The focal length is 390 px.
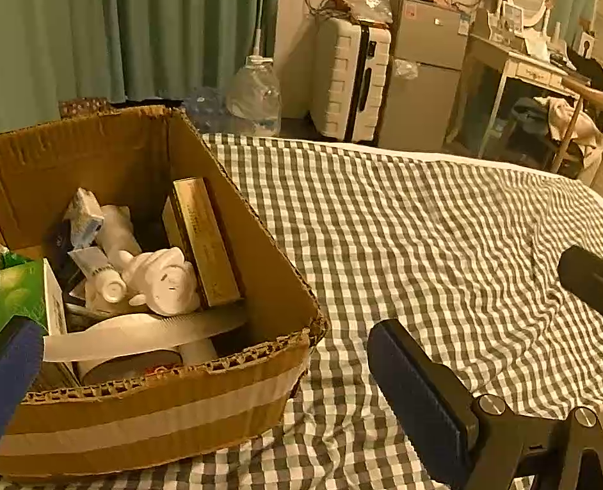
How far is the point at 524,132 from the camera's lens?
5.268ft

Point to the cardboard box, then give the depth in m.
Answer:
(156, 417), 0.176 m

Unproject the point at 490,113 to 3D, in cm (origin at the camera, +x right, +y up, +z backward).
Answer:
(102.1, 63.1, -180.8)

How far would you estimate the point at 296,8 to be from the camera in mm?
1705

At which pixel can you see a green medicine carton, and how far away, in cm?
[9, 305], 20.0 cm

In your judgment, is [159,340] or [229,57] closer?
[159,340]

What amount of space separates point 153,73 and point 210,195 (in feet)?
6.25

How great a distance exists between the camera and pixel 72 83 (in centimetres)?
138.1

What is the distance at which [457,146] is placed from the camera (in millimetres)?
2097

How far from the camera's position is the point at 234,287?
27.7 cm

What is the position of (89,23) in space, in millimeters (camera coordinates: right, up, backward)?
(-930, 1028, -1413)

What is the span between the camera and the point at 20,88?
868 millimetres

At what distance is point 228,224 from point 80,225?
14.7 cm

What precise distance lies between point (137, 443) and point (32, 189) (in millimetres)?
246

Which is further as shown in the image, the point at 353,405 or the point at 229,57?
the point at 229,57

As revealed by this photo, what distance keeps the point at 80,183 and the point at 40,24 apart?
105.1cm

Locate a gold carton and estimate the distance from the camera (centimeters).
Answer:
[204,244], 27.9 centimeters

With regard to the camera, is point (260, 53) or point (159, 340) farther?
point (260, 53)

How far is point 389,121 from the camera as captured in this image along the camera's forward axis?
1785 mm

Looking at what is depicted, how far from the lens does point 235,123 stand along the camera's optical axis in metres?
1.56
